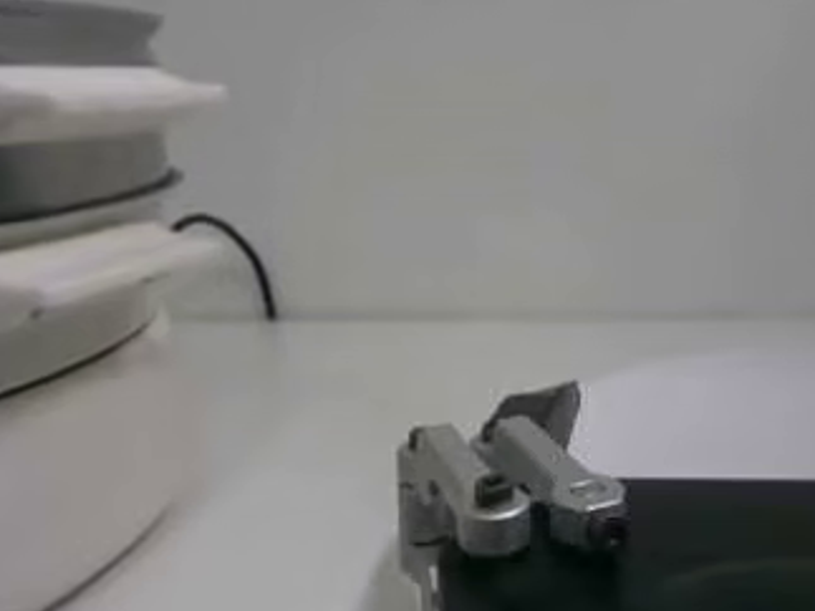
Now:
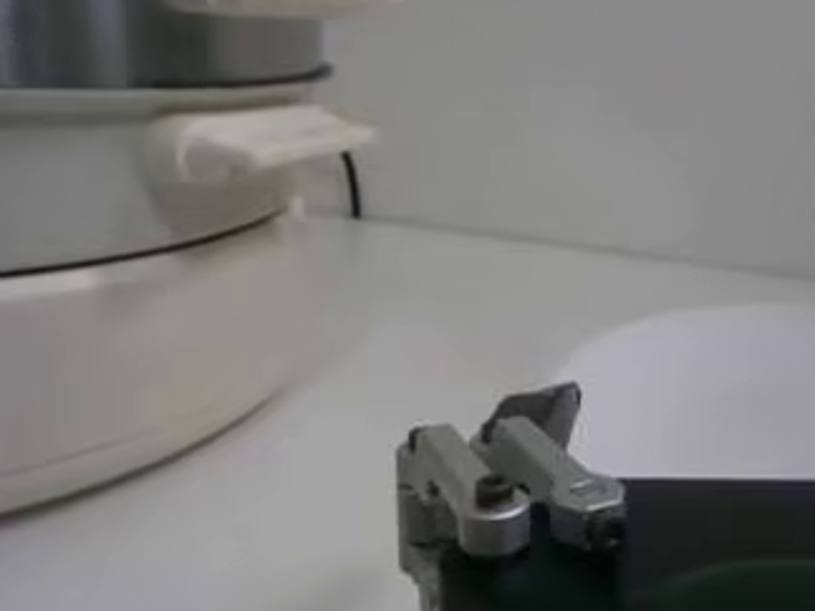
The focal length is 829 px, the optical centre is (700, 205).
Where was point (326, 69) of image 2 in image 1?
[173, 178]
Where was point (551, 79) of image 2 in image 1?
[453, 149]
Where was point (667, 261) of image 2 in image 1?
[598, 319]
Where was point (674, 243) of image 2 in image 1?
[603, 300]
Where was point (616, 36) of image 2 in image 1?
[514, 97]
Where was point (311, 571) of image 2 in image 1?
out of view
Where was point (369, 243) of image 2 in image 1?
[282, 344]
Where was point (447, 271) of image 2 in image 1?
[362, 363]
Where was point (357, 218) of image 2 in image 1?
[272, 317]
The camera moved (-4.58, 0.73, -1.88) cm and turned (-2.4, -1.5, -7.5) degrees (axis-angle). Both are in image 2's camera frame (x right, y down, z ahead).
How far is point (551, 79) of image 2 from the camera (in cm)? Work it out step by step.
Same point in image 1: (453, 149)
Lens distortion: small
Corrected for the turn = (453, 149) rotated by (2.4, 1.5, 7.5) degrees = (487, 84)
Shift in x = 487 - 551 = -64 px
Pixels from centre = 487 - 700 = -213 px
Depth = (focal length * move right - pixels from centre * move ahead) / shift = (829 * (-4.58) - (-213) * (-1.88)) / (-64) = (-3796.82 - 400.44) / (-64) = -4197.26 / (-64) = 65.6 cm
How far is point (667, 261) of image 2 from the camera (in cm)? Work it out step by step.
Same point in image 1: (598, 319)
Lens distortion: small
Corrected for the turn = (598, 319) rotated by (2.4, 1.5, 7.5) degrees = (609, 271)
Shift in x = 609 - 667 = -58 px
Pixels from centre = 609 - 700 = -91 px
Depth = (focal length * move right - pixels from centre * move ahead) / shift = (829 * (-4.58) - (-91) * (-1.88)) / (-58) = (-3796.82 - 171.08) / (-58) = -3967.9 / (-58) = 68.4 cm
